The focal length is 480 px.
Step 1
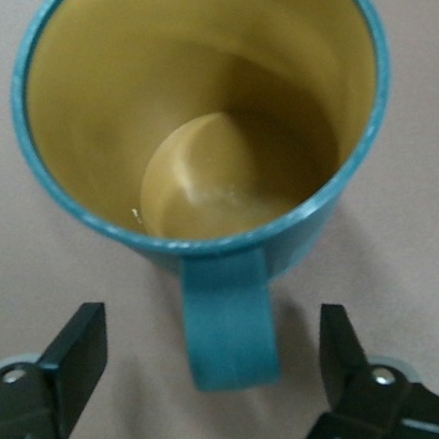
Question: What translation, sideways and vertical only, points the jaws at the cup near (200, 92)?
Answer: 0.6 centimeters left, 8.6 centimeters up.

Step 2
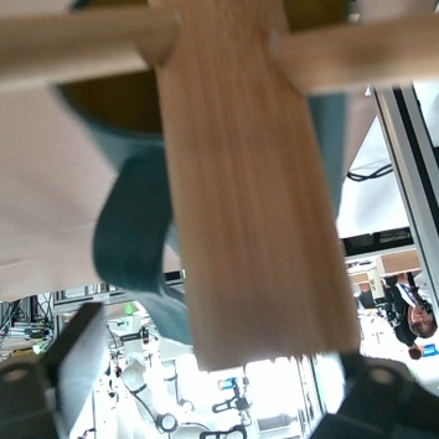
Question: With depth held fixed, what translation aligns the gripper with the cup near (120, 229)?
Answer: 1.9 centimeters left, 4.9 centimeters up.

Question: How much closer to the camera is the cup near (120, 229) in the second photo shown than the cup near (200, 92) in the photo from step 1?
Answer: 6.8 centimeters.

